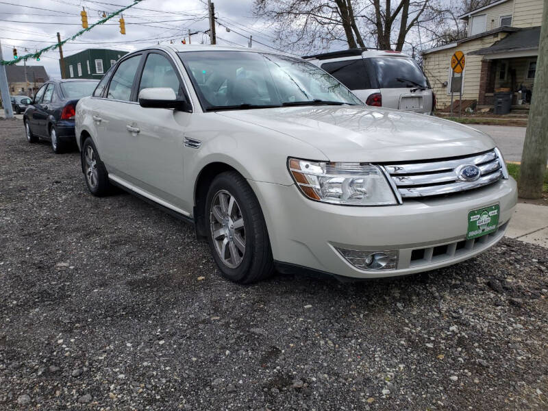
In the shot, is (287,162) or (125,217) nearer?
(287,162)

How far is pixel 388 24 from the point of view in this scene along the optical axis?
22.8 m

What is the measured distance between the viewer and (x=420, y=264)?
8.44 ft

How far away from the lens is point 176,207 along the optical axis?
379 centimetres

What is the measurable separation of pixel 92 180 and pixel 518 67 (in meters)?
25.5

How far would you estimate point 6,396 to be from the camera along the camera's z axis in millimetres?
2109

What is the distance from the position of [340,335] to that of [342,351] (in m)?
0.15

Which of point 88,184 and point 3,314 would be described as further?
point 88,184

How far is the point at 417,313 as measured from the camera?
9.23 feet

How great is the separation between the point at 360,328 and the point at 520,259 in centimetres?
175

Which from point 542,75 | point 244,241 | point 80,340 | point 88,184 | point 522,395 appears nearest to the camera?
point 522,395

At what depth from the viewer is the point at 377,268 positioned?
253 cm

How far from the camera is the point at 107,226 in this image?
4.63m

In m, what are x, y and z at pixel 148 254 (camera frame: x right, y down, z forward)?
(-1.05, 0.41, 3.86)

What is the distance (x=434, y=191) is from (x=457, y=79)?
24.6 metres

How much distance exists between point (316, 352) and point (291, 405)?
16.7 inches

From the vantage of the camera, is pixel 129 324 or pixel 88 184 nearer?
pixel 129 324

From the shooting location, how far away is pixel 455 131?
3.00m

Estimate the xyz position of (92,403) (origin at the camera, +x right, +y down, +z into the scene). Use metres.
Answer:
(-0.82, 0.89, 2.07)

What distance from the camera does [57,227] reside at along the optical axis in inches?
183

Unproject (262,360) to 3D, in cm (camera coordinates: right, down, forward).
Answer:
(-6, 80, 238)

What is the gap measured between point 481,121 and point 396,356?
17.7m

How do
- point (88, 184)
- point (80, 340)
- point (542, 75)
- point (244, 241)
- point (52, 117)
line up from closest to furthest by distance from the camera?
point (80, 340)
point (244, 241)
point (542, 75)
point (88, 184)
point (52, 117)
